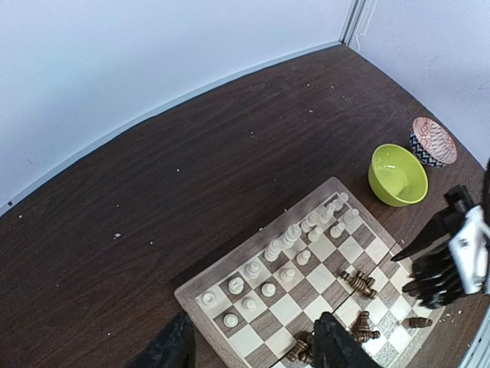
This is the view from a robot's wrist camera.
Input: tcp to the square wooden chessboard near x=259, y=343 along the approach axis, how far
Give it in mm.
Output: The square wooden chessboard near x=259, y=343: 108 mm.
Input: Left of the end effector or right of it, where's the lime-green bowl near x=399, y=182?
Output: Right, as far as I can tell.
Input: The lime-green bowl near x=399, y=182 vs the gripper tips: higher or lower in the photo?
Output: In the photo, the lime-green bowl near x=399, y=182 appears higher than the gripper tips.
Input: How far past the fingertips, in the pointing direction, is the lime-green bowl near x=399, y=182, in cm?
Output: Close to 32.3 cm.
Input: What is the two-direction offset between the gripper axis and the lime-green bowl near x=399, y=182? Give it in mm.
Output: It's 260 mm right and 68 mm down in the gripper's frame.
